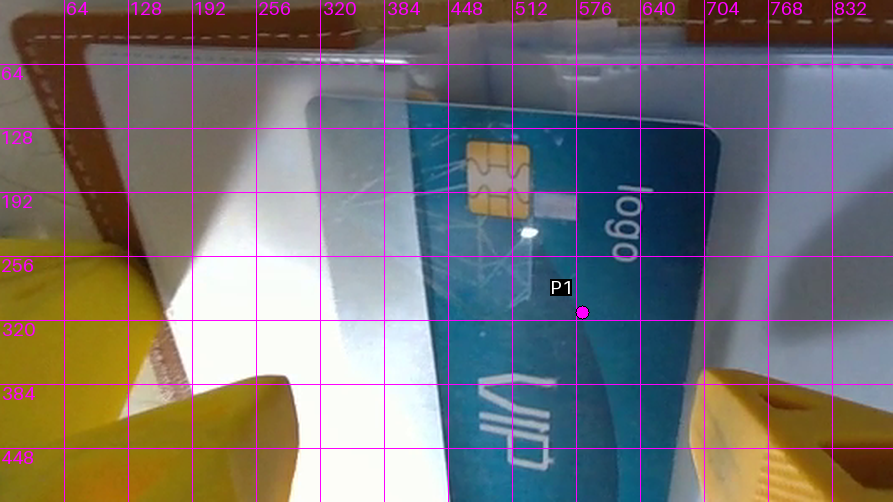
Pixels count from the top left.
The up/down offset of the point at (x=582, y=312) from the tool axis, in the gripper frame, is 1 cm up.
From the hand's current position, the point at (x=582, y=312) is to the right.
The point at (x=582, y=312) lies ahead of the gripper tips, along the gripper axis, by 1 cm.
